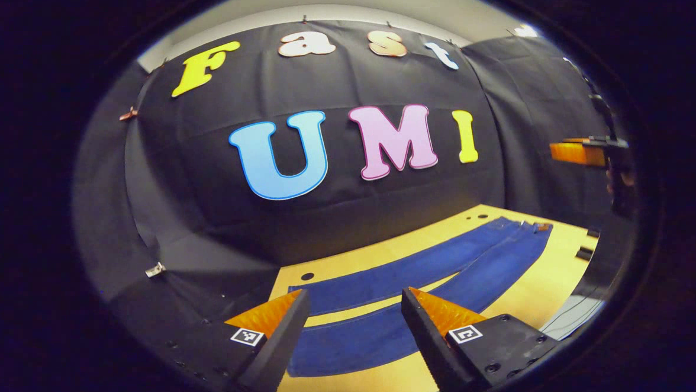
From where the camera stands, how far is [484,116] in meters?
0.669

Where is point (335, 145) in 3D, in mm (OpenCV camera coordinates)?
(-38, -169, 546)

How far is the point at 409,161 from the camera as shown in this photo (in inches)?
24.29

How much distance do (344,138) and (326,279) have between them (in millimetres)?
514

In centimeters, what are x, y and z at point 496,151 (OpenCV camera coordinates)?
(76.0, -27.1, 72.9)

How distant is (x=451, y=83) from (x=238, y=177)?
0.917m

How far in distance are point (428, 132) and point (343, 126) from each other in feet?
1.023

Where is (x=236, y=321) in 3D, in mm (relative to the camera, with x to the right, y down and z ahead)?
(-62, 76, 67)

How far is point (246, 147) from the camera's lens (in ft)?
1.560

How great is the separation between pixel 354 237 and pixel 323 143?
0.389 m

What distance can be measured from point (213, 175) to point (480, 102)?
3.775 feet

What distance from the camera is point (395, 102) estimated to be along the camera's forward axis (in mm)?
558

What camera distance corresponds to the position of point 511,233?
52.1 cm

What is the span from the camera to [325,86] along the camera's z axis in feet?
1.597

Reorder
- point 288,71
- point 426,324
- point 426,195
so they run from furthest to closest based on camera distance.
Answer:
point 426,195, point 288,71, point 426,324

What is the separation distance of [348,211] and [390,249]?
0.785 feet

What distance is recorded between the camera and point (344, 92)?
19.87 inches

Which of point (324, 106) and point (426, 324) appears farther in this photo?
point (324, 106)

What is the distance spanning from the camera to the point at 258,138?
0.475 metres

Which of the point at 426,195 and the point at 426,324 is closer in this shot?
the point at 426,324

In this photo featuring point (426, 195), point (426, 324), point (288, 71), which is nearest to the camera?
point (426, 324)

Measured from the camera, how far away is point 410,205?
2.236 ft
